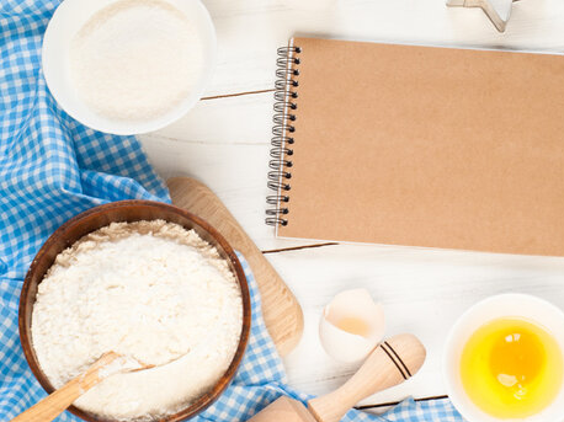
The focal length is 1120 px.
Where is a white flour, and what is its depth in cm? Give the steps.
Pixel: (139, 316)
Edge pixels: (31, 324), (240, 309)
Size in the image = √((240 - 31)² + (324 - 309)²) = 210 px
Real size ≈ 13.0 cm
Distance = focal length × real size / size in the image = 1120 × 13.0 / 210 = 69.3 cm
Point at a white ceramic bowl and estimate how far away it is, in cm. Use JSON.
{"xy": [99, 1], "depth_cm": 75.4}
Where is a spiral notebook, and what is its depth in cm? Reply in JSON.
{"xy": [425, 148], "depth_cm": 80.3}
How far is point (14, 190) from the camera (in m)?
0.756
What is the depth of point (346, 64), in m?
0.805
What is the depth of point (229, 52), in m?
0.810
